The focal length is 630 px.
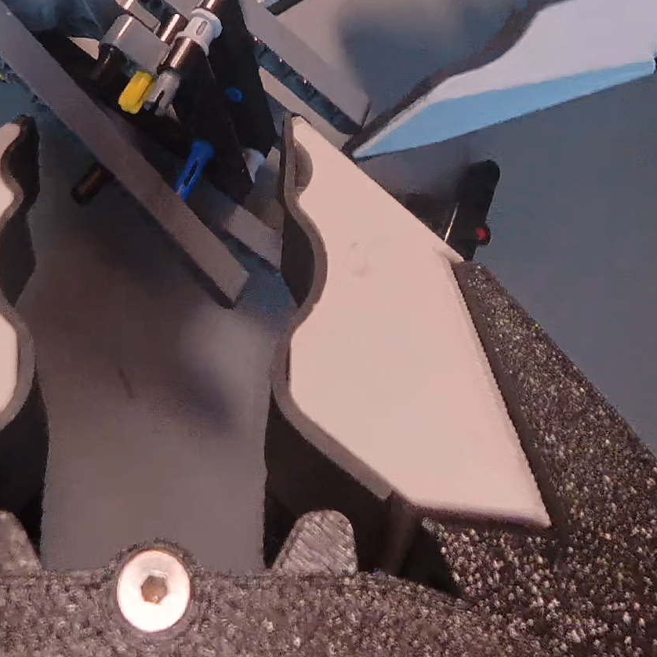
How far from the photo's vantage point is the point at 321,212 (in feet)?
0.345

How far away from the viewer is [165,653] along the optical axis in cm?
5.4

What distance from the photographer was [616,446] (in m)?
0.082

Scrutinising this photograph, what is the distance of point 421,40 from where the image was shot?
0.708ft

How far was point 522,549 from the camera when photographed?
71mm

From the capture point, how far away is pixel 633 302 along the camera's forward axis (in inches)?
10.32

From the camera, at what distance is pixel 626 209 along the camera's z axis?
0.870 feet

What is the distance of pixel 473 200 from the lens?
0.212 metres
